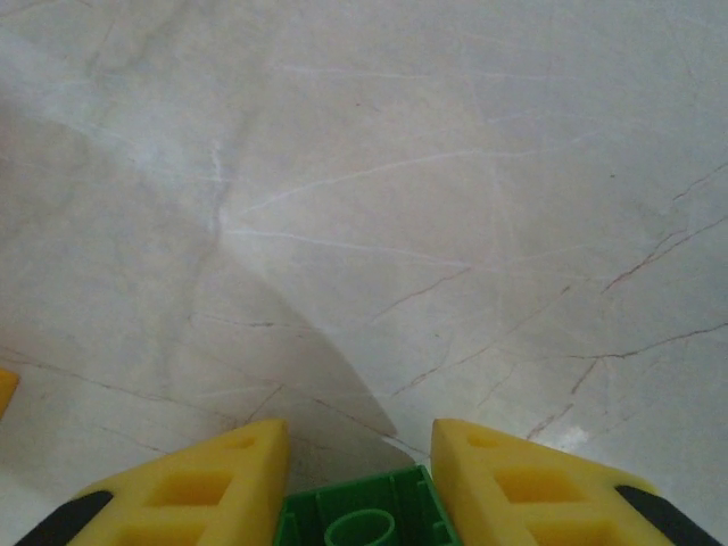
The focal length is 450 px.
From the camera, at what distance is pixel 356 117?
0.099 meters

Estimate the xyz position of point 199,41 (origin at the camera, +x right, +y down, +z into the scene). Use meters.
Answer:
(-0.035, -0.051, 0.097)

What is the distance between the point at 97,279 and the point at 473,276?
8.1cm

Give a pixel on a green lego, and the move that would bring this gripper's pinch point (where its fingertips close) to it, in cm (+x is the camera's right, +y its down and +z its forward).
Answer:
(360,518), offset (0.0, 0.9, -1.3)

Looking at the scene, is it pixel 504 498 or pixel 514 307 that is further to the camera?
pixel 514 307

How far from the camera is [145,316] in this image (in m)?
0.094

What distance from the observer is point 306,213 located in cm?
9.8

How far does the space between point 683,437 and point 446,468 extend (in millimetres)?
65

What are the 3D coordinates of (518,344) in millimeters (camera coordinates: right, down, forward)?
(36, 16, 100)

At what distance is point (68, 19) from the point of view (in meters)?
0.095

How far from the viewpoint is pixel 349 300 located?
9.8 centimetres

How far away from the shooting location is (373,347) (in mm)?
98

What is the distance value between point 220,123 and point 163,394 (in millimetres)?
59

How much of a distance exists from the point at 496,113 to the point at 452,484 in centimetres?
7.9

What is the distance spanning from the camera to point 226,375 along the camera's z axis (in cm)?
9.5

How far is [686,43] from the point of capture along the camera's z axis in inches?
4.18

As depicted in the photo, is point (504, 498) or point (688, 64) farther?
point (688, 64)
